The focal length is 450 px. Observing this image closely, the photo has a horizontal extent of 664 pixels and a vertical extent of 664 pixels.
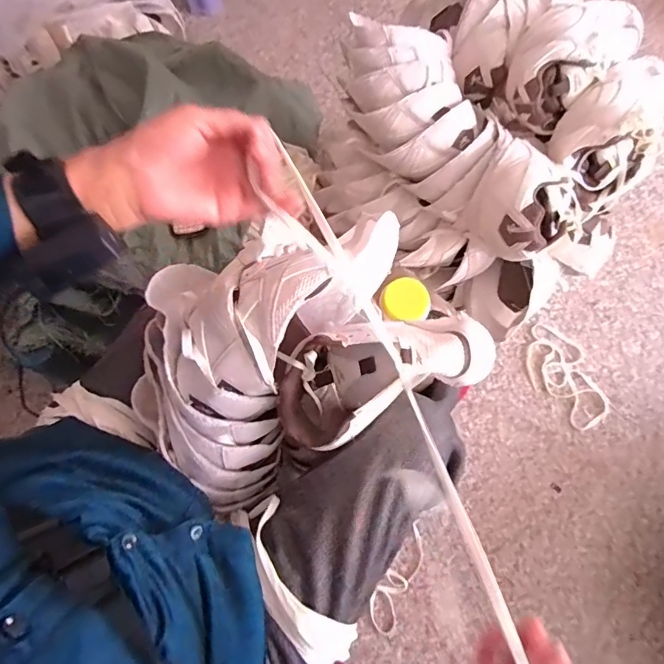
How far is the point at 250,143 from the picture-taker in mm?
332

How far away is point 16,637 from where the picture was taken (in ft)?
0.727

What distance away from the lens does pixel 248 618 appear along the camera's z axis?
0.382 meters

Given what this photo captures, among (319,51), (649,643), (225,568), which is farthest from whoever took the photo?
(319,51)

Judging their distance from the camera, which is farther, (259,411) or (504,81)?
(504,81)

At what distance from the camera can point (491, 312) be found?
753 mm

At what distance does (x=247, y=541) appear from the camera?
0.409 metres

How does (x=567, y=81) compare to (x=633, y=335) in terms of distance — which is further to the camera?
(x=633, y=335)

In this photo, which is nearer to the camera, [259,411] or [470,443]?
[259,411]

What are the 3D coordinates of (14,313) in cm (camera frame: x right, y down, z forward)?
(-53.0, -3.1, 74.7)

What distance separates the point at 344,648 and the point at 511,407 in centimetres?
59.7

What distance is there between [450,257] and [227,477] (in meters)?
0.458

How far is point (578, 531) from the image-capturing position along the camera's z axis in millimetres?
818

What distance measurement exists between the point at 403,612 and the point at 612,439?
509mm

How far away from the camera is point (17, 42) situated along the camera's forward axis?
104.1cm

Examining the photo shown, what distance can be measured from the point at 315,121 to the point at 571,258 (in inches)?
25.50

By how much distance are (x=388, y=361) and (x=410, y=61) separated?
422 millimetres

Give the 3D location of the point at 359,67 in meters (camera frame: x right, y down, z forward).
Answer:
(0.037, -0.366, 0.620)

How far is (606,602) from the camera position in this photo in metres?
0.776

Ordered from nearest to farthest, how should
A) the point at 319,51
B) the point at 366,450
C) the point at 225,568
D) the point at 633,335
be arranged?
the point at 225,568 → the point at 366,450 → the point at 633,335 → the point at 319,51

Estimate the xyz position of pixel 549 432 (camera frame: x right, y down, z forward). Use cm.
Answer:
(42.5, 19.5, 87.4)

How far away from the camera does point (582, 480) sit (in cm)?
84.5

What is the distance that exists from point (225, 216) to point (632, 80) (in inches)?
22.14
